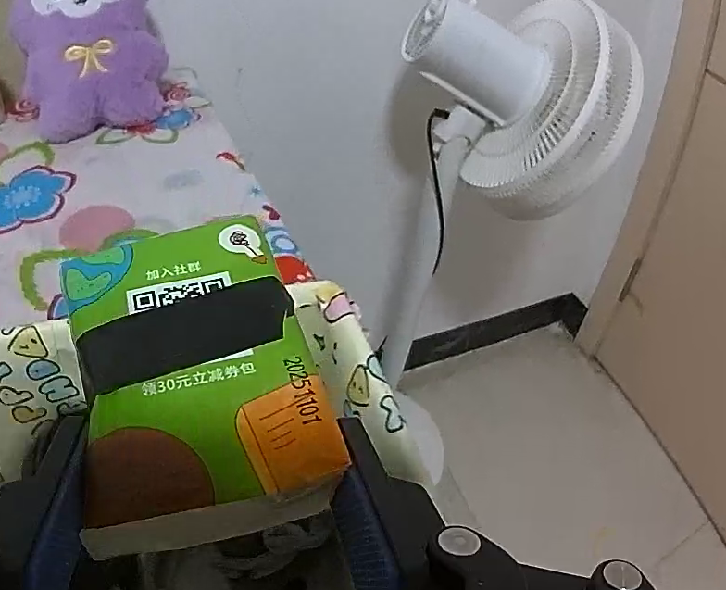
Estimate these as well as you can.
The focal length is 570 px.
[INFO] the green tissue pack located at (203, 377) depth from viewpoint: 107 millimeters
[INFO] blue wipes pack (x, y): No blue wipes pack in this image
